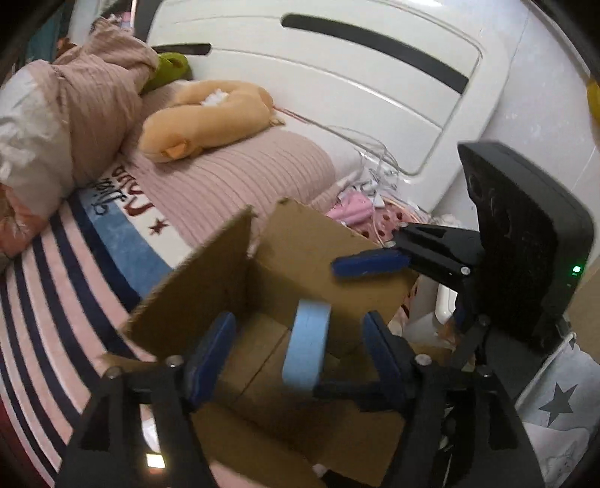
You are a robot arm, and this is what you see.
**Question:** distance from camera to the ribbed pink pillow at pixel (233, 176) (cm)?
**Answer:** 32.9 cm

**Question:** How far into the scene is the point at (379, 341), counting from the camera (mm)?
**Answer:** 96 mm

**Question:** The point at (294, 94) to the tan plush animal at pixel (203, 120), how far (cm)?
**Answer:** 32.8 cm

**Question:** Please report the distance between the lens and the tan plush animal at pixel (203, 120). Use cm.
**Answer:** 33.3 cm

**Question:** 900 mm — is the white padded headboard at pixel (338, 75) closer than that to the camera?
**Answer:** Yes

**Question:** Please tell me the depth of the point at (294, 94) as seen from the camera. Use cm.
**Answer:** 53.1 cm

